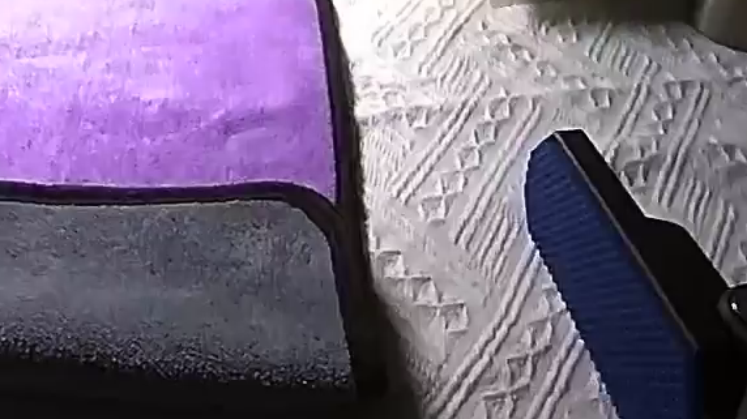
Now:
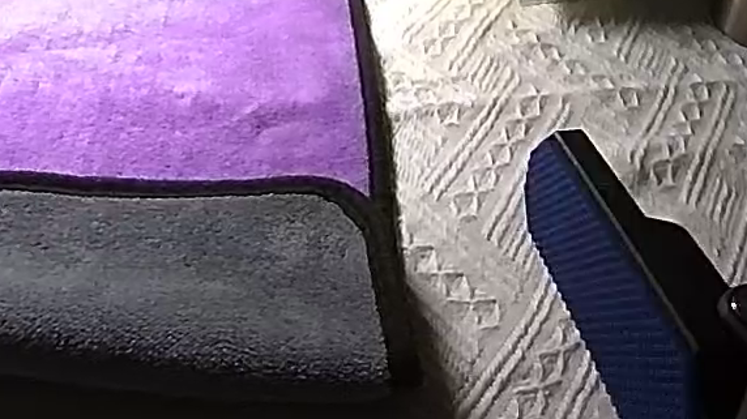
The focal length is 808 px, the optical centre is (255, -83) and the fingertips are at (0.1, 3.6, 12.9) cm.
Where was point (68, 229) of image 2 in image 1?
[35, 237]
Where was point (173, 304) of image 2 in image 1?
[137, 311]
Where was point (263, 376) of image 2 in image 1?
[227, 383]
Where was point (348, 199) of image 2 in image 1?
[313, 204]
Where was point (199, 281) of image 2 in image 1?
[164, 288]
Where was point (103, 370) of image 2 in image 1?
[68, 377]
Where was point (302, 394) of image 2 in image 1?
[267, 401]
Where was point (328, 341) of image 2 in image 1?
[292, 347]
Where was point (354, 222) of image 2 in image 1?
[319, 228]
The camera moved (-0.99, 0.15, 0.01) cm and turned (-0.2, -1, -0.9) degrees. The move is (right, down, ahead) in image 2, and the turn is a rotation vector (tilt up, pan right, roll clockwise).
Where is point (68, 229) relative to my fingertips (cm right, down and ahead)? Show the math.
Match in image 1: (35, 237)
Lens distortion: too large to triangulate
Depth ≈ 29.3 cm
Right of the camera ≈ -7.3 cm
Down from the camera ≈ 12.2 cm
From the fingertips = (right, down, depth) - fingertips = (-7.3, 12.2, 29.3) - (0.1, 3.6, 12.9) = (-7.4, 8.6, 16.4) cm
Would the fingertips close on that exact spot? no
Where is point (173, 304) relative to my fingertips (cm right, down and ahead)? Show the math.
Match in image 1: (137, 311)
Lens distortion: too large to triangulate
Depth ≈ 25.1 cm
Right of the camera ≈ -2.8 cm
Down from the camera ≈ 13.2 cm
From the fingertips = (right, down, depth) - fingertips = (-2.8, 13.2, 25.1) - (0.1, 3.6, 12.9) = (-2.9, 9.6, 12.2) cm
Would the fingertips close on that exact spot? no
